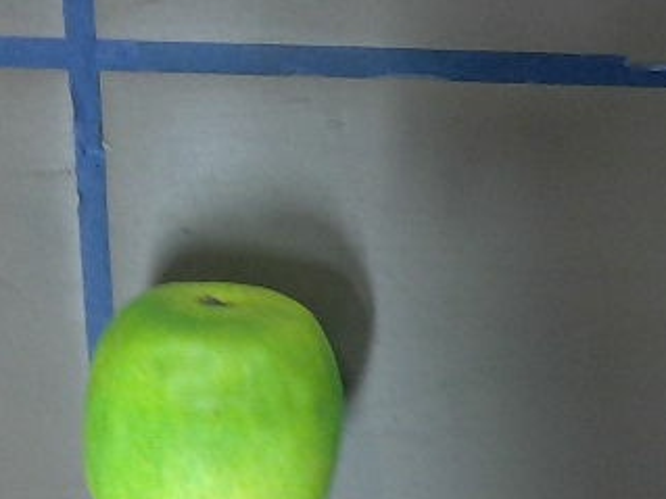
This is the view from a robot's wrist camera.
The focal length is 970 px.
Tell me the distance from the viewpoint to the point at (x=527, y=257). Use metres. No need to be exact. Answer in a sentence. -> The point at (x=527, y=257) lies at roughly 0.27 m from the camera.
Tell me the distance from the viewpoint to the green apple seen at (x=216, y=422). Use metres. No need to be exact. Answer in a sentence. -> The green apple seen at (x=216, y=422) lies at roughly 0.26 m from the camera.
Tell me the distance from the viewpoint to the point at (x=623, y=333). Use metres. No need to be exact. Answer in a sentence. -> The point at (x=623, y=333) lies at roughly 0.28 m from the camera.
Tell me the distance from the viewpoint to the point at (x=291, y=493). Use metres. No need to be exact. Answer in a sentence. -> The point at (x=291, y=493) lies at roughly 0.28 m from the camera.
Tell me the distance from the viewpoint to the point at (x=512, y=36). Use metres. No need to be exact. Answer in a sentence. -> The point at (x=512, y=36) lies at roughly 0.26 m from the camera.
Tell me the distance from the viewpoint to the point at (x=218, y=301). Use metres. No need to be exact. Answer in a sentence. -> The point at (x=218, y=301) lies at roughly 0.28 m from the camera.
